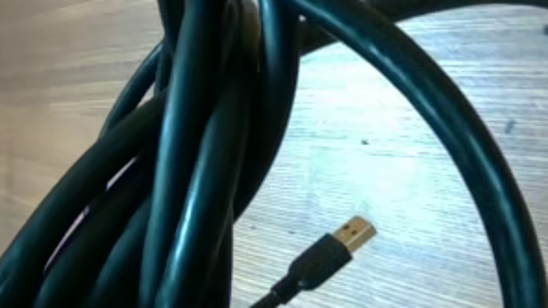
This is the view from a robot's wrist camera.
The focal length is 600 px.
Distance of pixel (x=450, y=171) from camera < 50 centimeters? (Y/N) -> Y
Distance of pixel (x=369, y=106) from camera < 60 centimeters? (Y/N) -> Y
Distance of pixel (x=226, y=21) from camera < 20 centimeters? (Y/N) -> Y
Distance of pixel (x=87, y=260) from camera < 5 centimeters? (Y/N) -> N
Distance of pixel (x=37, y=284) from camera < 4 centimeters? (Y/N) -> N
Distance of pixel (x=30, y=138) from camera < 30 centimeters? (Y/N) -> N
